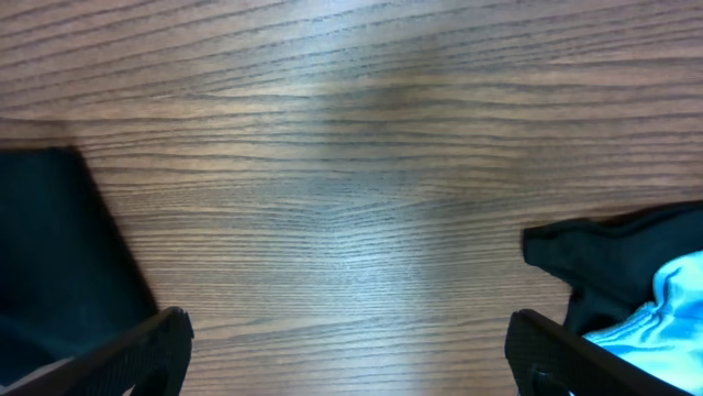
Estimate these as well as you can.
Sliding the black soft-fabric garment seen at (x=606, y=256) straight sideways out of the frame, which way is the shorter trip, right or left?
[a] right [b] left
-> a
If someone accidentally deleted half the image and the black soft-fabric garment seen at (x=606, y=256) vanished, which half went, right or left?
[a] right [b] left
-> a
